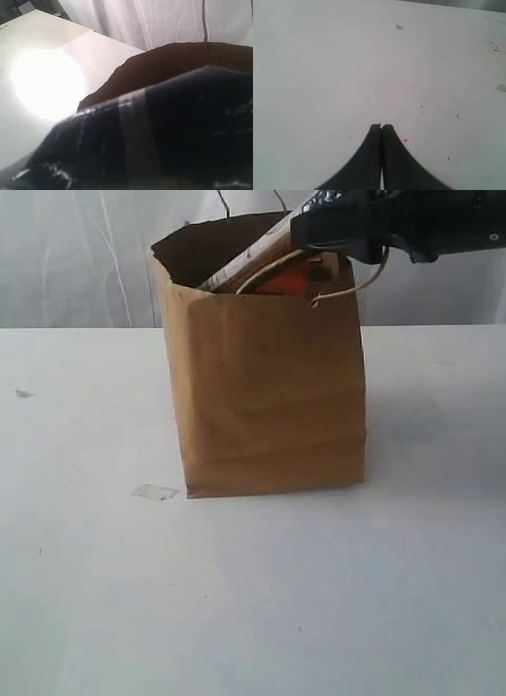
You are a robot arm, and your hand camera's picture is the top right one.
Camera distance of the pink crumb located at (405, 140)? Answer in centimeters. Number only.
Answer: 26.7
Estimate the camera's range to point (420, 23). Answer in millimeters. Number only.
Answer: 525
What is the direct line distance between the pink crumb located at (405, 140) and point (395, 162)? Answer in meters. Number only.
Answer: 0.194
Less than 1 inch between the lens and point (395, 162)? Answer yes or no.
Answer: No.
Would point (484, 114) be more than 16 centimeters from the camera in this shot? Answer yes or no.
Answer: Yes.
